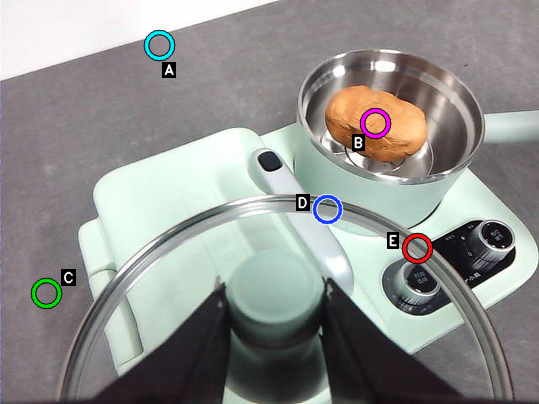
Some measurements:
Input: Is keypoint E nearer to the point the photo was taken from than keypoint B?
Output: Yes.
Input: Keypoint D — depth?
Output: Around 184 millimetres.
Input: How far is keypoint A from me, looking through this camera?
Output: Around 600 millimetres.
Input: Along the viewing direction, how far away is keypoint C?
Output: Around 377 millimetres.
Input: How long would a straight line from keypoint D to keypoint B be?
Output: Around 174 millimetres.
